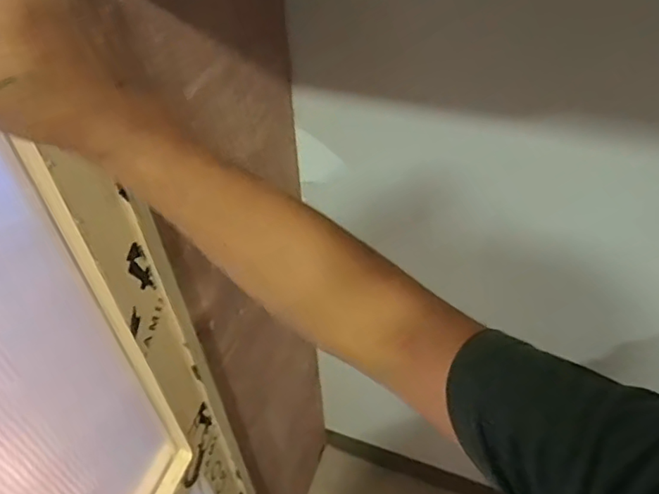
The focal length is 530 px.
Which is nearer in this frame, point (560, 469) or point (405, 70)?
point (560, 469)

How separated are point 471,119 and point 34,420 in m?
2.07

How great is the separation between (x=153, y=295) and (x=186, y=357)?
0.12m

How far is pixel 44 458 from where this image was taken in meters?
2.06

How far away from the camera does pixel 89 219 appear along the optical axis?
425mm

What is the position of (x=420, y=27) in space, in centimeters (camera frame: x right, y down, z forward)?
(11.1, -26.9, 63.0)

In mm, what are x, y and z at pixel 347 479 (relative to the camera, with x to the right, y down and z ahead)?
(49, 642, 1535)

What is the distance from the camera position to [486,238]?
881 mm

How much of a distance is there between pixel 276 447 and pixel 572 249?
0.76 metres

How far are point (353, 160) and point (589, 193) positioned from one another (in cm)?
35.0

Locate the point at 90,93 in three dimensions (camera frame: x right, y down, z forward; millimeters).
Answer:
(-131, -85, 283)

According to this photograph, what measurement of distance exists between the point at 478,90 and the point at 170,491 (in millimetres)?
636

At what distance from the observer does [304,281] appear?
1.170ft

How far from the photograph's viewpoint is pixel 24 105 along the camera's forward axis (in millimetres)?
271

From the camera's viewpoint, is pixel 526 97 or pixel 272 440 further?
pixel 272 440

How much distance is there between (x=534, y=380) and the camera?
318mm

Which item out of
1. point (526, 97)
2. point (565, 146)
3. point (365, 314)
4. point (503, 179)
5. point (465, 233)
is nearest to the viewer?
point (365, 314)

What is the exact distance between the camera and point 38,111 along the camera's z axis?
27.7 centimetres

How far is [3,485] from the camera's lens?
77.68 inches

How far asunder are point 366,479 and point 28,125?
146.8 centimetres

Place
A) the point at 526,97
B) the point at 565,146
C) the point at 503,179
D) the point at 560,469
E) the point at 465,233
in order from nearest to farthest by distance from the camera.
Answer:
the point at 560,469, the point at 526,97, the point at 565,146, the point at 503,179, the point at 465,233

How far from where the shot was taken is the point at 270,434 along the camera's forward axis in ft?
3.80

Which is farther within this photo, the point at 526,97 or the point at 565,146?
the point at 565,146
